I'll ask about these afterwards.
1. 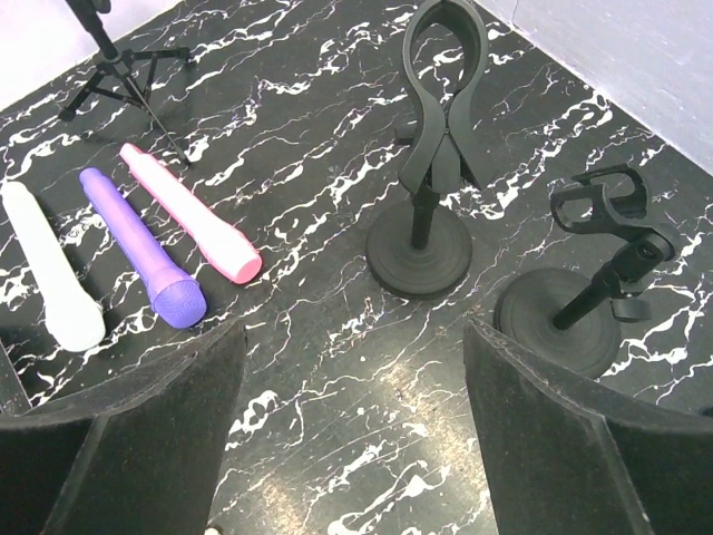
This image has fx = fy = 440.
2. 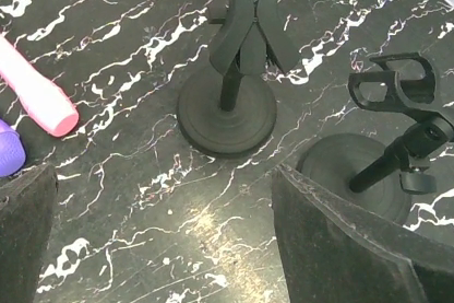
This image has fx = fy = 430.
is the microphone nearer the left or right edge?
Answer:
left
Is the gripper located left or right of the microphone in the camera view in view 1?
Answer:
right
